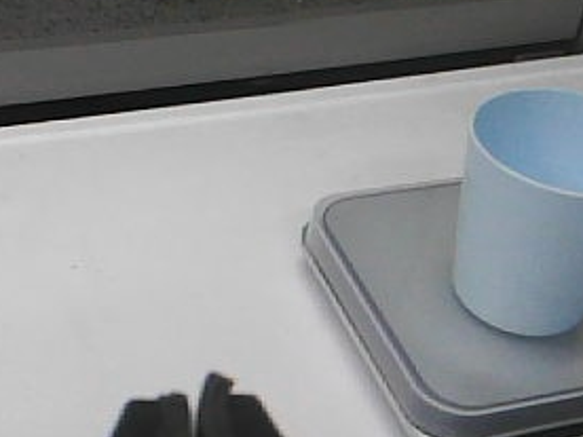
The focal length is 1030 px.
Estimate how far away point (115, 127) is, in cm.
61.5
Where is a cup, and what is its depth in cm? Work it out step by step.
Location: (518, 271)
Endpoints: (539, 333), (579, 94)
Size in pixels = sqrt((579 - 539)^2 + (333 - 94)^2) = 242 px
Real size ≈ 10.0 cm
Depth = focal length * real size / size in pixels = 1030 * 10.0 / 242 = 42.6 cm
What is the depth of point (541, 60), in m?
0.705
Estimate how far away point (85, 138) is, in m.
0.606
